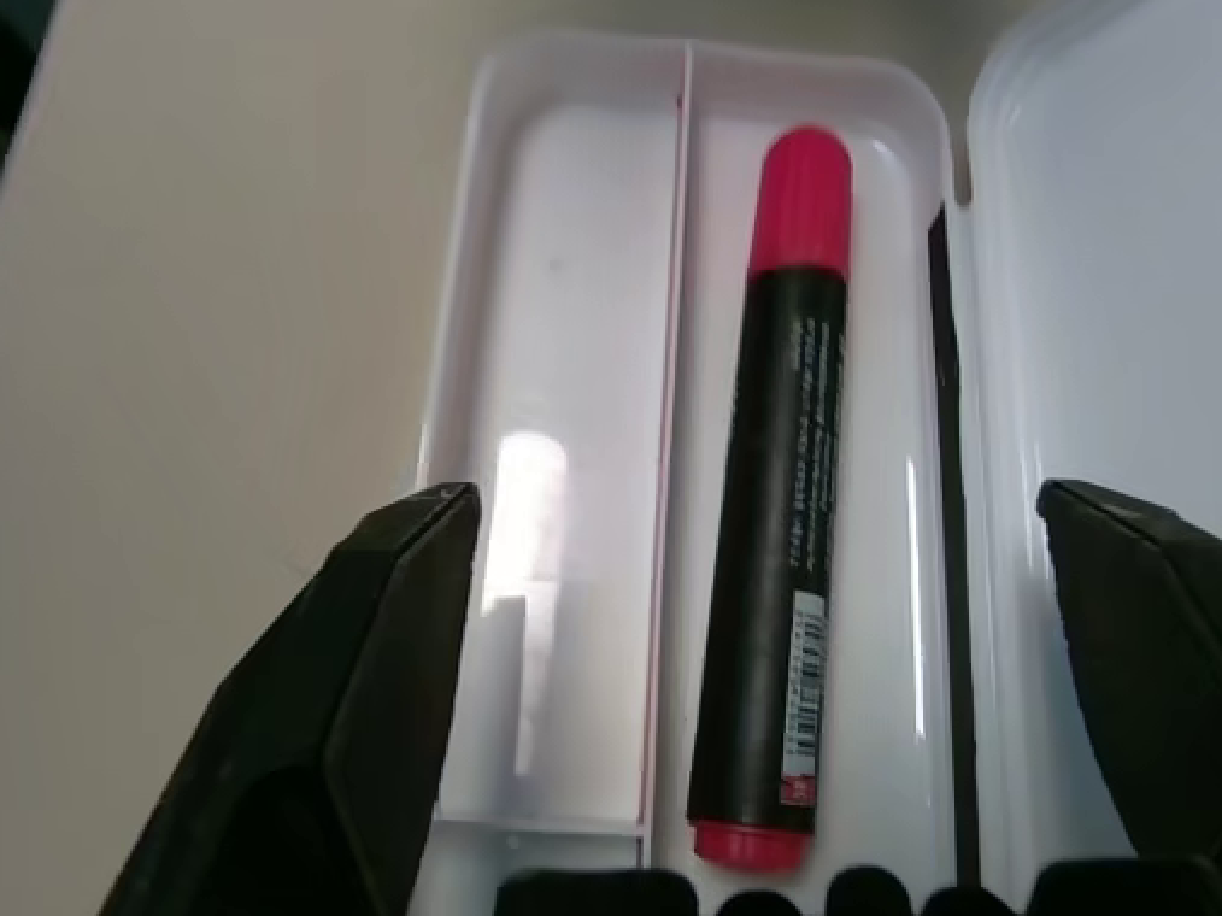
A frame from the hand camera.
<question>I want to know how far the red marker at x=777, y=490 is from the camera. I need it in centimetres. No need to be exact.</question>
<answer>It's 15 cm away.</answer>
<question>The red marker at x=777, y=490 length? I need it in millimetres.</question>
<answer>Probably 125 mm.</answer>
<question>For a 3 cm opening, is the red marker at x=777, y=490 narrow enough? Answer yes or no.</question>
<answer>Yes.</answer>
